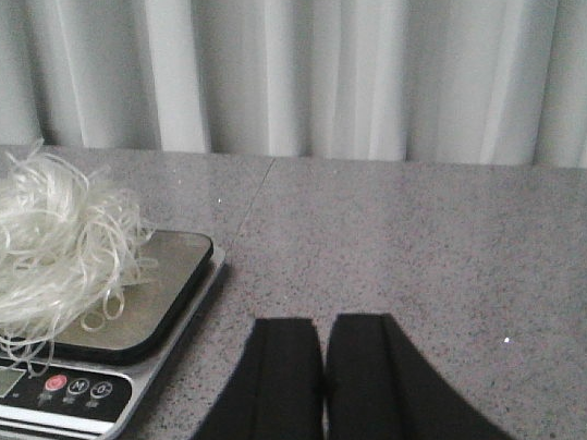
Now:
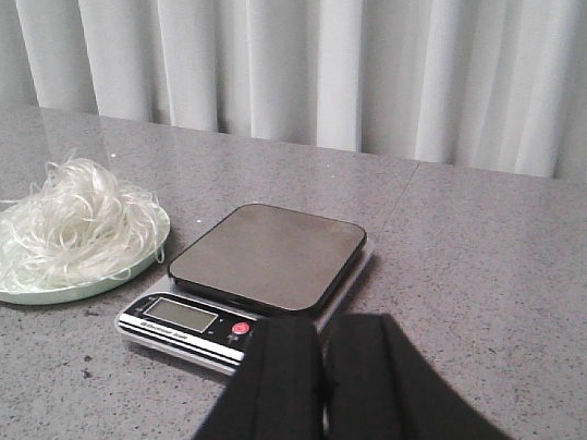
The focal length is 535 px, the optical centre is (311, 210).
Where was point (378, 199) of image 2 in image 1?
[231, 201]
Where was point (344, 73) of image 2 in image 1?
[181, 66]
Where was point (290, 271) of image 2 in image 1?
[120, 300]
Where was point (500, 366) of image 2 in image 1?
hidden
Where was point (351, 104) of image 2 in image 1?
[193, 99]
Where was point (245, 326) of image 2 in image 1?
[62, 378]
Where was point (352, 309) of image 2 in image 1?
[205, 331]
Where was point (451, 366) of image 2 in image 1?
hidden
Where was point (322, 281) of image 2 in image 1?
[160, 306]
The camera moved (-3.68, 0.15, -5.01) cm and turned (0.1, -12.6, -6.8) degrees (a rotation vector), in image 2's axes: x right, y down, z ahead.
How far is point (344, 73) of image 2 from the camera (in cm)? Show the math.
Same point in image 1: (181, 66)
Lens distortion: small
Without the rotation = (181, 66) rotated by (-0.1, 12.6, 6.8) degrees = (318, 63)
Shift in x = 318 − 344 = -26 px
Pixels from centre = 318 − 311 = 7 px
Depth = (focal length × move right − pixels from centre × move ahead) ÷ shift = (535 × (-3.68) − 7 × (-5.01)) ÷ (-26) = (-1968.8 − (-35.07)) ÷ (-26) = -1933.73 ÷ (-26) = 74.4 cm
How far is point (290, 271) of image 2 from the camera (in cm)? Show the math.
Same point in image 1: (120, 300)
Lens distortion: small
Without the rotation = (120, 300) rotated by (-0.1, 12.6, 6.8) degrees = (236, 281)
Shift in x = 236 − 290 = -54 px
Pixels from centre = 236 − 311 = -75 px
Depth = (focal length × move right − pixels from centre × move ahead) ÷ shift = (535 × (-3.68) − (-75) × (-5.01)) ÷ (-54) = (-1968.8 − 375.75) ÷ (-54) = -2344.55 ÷ (-54) = 43.4 cm
